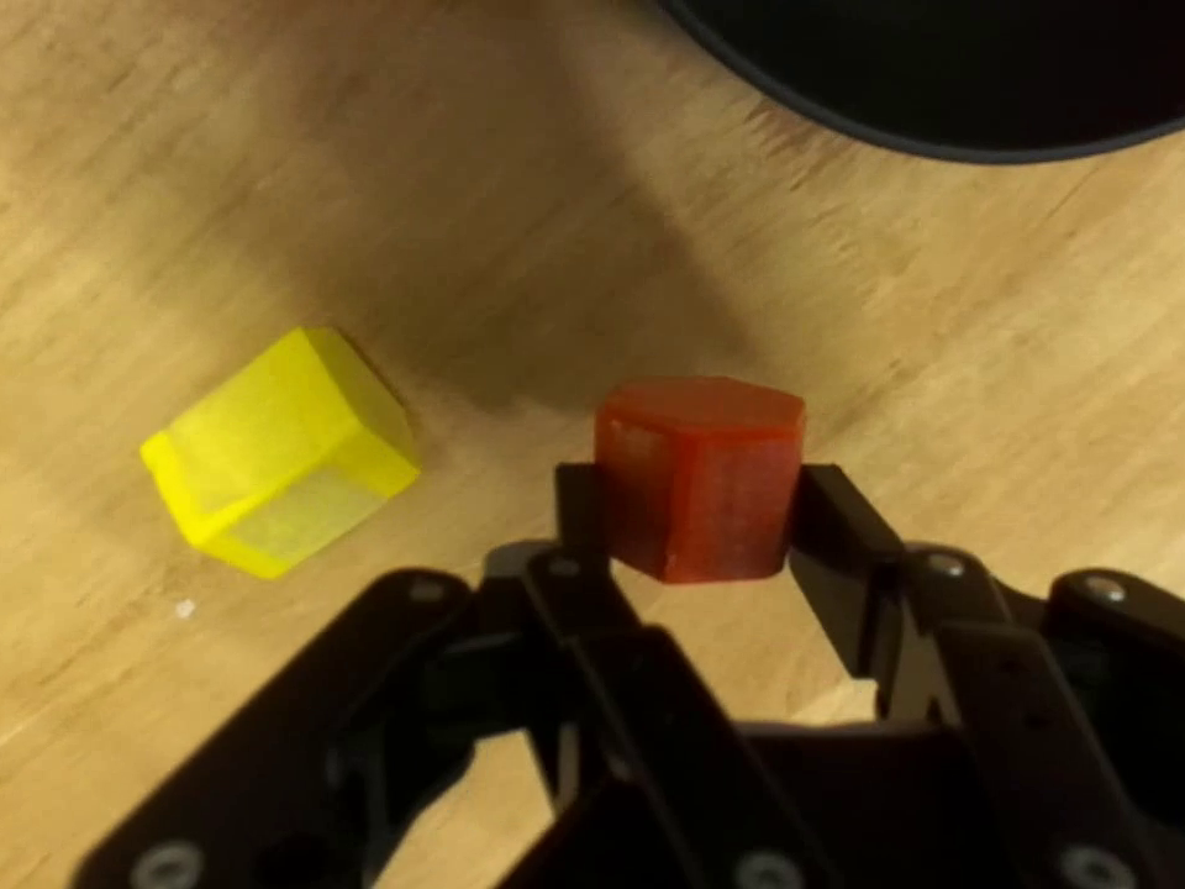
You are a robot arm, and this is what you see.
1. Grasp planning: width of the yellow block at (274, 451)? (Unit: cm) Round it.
5cm.
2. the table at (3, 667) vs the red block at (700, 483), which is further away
The table.
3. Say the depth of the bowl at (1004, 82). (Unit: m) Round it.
0.16m.
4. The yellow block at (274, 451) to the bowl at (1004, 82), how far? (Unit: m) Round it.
0.15m.
